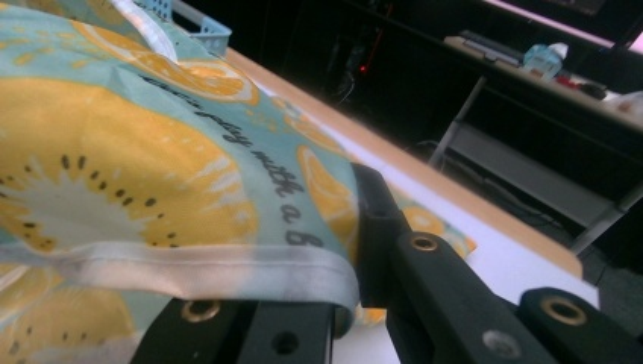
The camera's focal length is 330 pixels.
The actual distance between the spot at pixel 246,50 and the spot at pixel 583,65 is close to 1.4m.
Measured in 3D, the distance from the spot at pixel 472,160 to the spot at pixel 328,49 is 0.9m.
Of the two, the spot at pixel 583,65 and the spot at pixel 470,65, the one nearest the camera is the spot at pixel 470,65.
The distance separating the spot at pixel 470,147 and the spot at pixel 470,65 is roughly 0.7m.
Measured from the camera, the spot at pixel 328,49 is 1.6m away.
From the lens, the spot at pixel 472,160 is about 1.7m away.
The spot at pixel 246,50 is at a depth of 1.6m.
